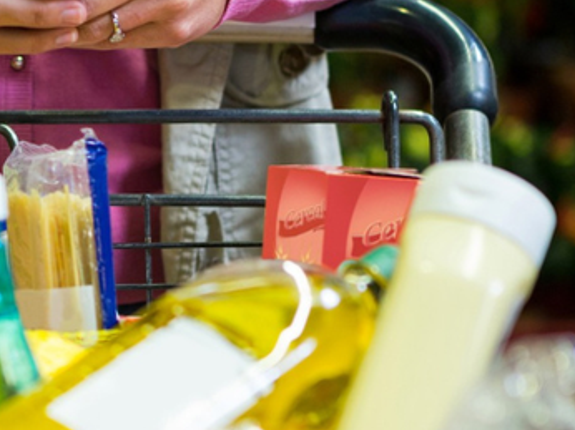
Which is at a greater distance from the camera, the spaghetti in package seen at (x=62, y=236) or the bottle of cooking oil seen at (x=196, y=367)? Tell me briefly.
The farther one is the spaghetti in package.
whats closer to the camera the spot at pixel (x=218, y=4) or the spot at pixel (x=404, y=329)
Tell me briefly.
The spot at pixel (x=404, y=329) is closest.
What depth would a depth sensor at the camera report for the spot at pixel (x=389, y=407)? Tell me briefly.
I'd say 1130 mm.
Tell me how far into the scene the spot at pixel (x=446, y=266) sits, measured from the camera. Tell me briefly.
It's roughly 1145 mm from the lens.
Please estimate how far the spaghetti in package seen at (x=62, y=236) lies from the bottle of cooking oil seen at (x=196, y=367). Tell me briefly.
Around 309 mm.
What's the length of the vector from the spot at pixel (x=218, y=4) to the spot at pixel (x=404, y=329)? Tell me briefly.
That's roughly 512 mm.
